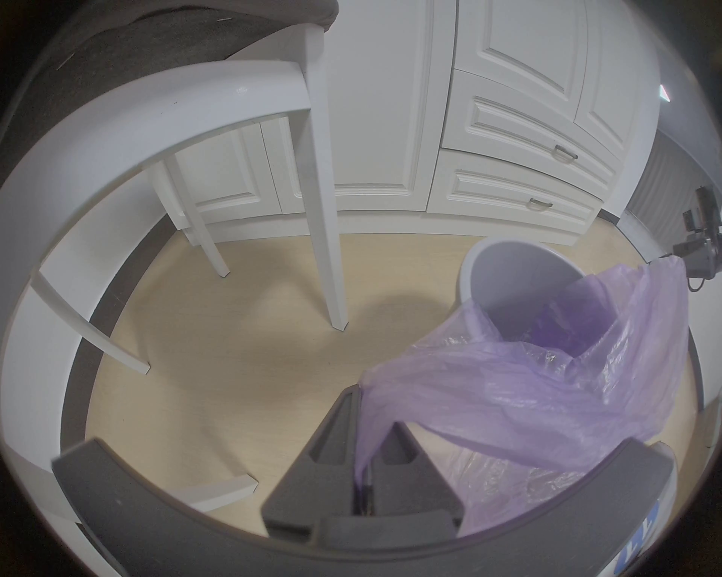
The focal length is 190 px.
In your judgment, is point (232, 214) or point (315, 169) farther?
point (232, 214)

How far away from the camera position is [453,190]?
458 mm

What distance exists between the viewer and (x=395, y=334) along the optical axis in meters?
0.375

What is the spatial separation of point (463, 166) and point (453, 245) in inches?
9.14

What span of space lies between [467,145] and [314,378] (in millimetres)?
598

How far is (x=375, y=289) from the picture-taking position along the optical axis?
0.446 meters

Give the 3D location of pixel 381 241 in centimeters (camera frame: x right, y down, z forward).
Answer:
(6.1, -14.1, 56.1)

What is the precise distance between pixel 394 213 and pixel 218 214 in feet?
1.686

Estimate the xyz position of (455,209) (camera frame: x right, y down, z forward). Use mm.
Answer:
(273, -230, 503)

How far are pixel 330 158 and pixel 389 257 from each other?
376 mm

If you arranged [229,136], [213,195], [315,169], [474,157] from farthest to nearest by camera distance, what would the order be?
[213,195], [474,157], [229,136], [315,169]

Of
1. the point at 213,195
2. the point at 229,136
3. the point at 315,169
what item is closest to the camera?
the point at 315,169

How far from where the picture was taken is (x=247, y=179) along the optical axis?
16.16 inches

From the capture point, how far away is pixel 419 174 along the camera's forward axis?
0.427 meters

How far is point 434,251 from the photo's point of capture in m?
0.536

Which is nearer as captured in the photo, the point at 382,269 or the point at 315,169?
the point at 315,169

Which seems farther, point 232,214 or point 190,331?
point 232,214

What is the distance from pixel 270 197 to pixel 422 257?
17.32 inches

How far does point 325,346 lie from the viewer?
0.357 m

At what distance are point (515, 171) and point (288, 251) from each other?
678 mm

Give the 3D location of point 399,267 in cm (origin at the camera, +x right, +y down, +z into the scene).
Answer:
(10.0, -5.6, 49.2)

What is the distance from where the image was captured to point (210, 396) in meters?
0.279

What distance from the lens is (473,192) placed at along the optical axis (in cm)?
45.8
